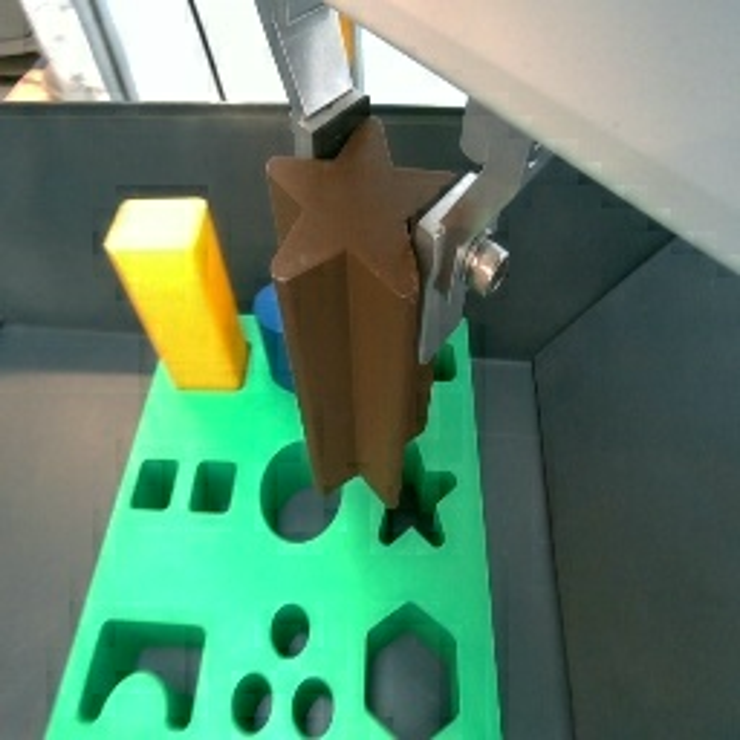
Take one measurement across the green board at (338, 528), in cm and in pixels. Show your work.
Real size: about 22.5 cm
Opposite edges: (111, 528), (481, 528)
Apparent size = 481 - 111 = 370 px
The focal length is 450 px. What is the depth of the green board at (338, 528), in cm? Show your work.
Depth = focal length * real size / apparent size = 450 * 22.5 / 370 = 27.4 cm
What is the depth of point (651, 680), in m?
0.233
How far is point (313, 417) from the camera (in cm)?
15.6
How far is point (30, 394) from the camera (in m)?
0.390
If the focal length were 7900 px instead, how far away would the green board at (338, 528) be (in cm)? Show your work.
Depth = focal length * real size / apparent size = 7900 * 22.5 / 370 = 480.4 cm
